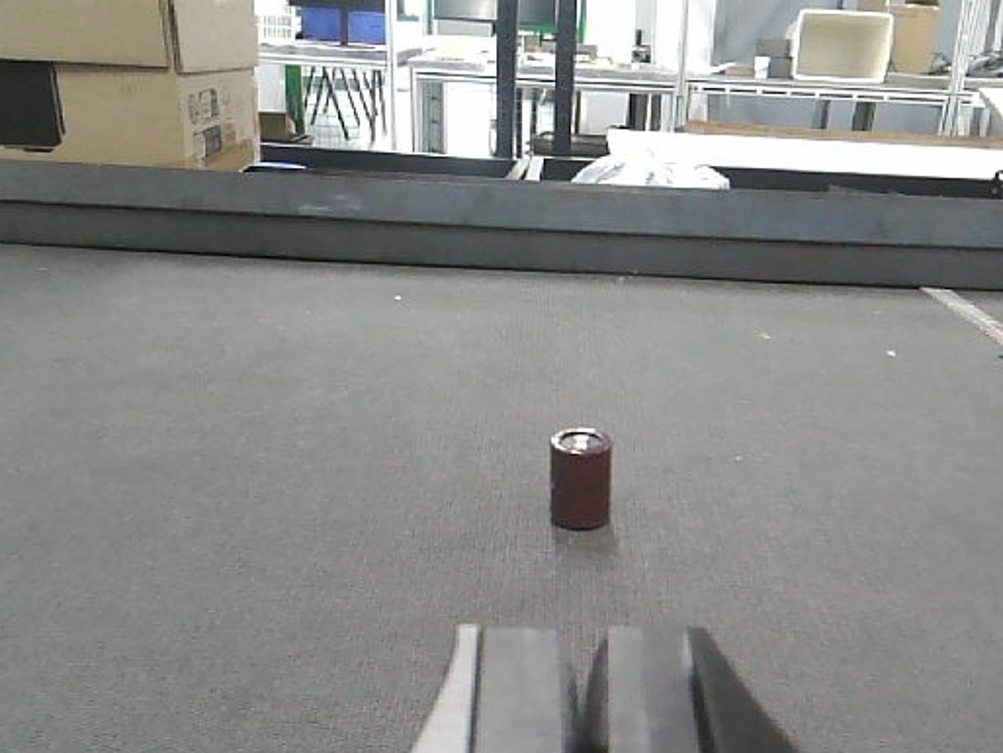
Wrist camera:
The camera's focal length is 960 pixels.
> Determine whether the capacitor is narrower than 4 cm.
Yes.
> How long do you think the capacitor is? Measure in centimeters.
Approx. 5.1 cm.
